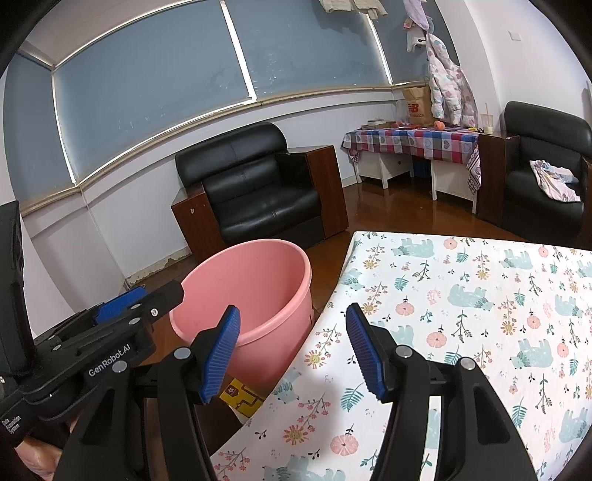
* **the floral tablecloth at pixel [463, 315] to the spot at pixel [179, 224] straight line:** 108.4 cm
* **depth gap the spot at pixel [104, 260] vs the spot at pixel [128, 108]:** 21.6 cm
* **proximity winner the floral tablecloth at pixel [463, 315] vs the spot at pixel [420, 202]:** the floral tablecloth at pixel [463, 315]
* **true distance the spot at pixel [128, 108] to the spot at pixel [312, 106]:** 150.6 cm
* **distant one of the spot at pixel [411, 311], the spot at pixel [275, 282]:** the spot at pixel [275, 282]
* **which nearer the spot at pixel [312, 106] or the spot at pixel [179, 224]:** the spot at pixel [179, 224]
